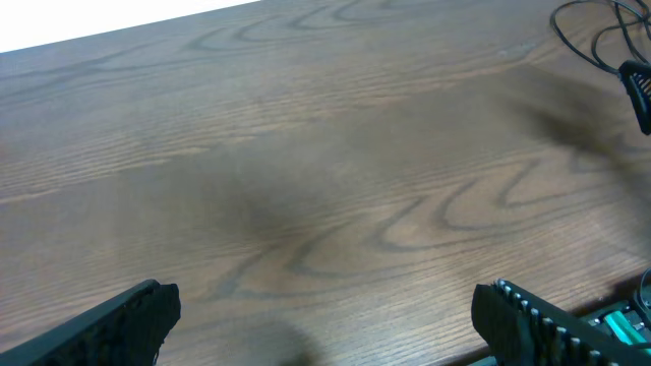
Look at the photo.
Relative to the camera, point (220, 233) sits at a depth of 45.0 cm.
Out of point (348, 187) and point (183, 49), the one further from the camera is point (183, 49).
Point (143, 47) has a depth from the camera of 62.9 cm.
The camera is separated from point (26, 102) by 56.5 cm.
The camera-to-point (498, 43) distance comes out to 63.4 cm.
